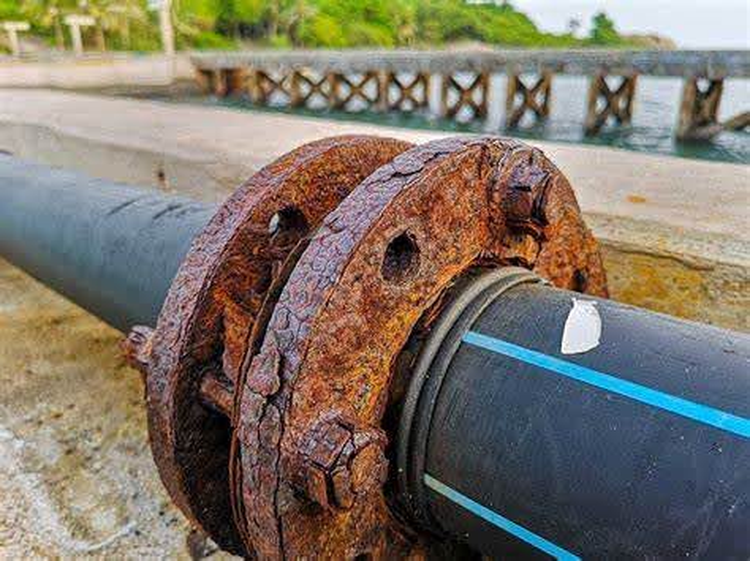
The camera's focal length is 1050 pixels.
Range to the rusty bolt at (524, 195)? About 47.0 cm from the camera.
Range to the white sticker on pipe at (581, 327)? About 43.5 cm from the camera.
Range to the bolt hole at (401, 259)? About 44.7 cm from the camera.
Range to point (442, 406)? About 43.8 cm from the camera.
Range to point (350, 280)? About 41.5 cm from the camera.
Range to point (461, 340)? About 44.7 cm from the camera.
